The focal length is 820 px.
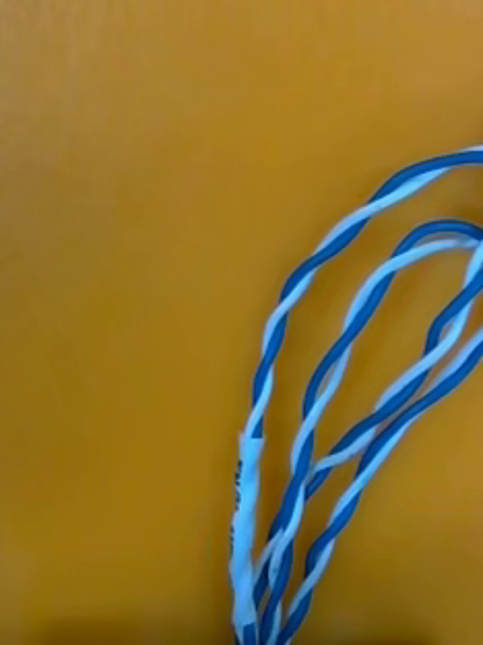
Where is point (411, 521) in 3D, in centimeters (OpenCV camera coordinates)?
(2.0, 2.3, 9.8)

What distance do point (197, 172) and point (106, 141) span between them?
10 millimetres

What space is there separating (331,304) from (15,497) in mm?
46

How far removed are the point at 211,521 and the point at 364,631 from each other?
0.078 ft

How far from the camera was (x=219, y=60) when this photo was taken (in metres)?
0.082

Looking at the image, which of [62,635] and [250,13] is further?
[62,635]

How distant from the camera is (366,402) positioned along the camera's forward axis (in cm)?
9.3

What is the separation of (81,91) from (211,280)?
0.080 feet

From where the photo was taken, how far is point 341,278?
3.48 inches

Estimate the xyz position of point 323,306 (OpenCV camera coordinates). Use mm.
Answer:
(9, -2, 90)

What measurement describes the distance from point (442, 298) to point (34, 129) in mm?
48

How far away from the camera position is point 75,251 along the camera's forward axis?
0.296 feet

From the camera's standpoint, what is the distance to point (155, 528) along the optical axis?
101 millimetres

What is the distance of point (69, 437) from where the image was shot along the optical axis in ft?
0.321

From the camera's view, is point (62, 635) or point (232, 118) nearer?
point (232, 118)

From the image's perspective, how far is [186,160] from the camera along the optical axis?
86 mm

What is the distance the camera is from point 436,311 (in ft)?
0.290

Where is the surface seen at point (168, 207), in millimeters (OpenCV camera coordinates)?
(-8, -12, 88)

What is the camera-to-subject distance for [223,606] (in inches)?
4.08
